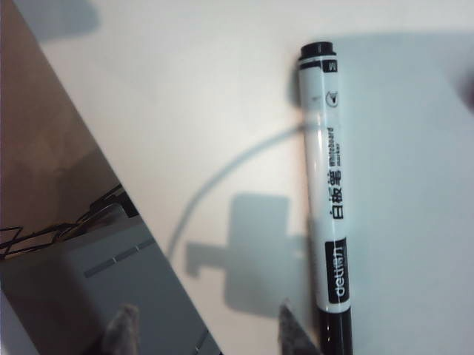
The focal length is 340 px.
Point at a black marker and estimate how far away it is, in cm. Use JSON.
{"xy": [326, 192], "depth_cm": 14.0}
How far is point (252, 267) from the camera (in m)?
0.17
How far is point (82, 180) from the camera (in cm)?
122.7
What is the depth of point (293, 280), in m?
0.17
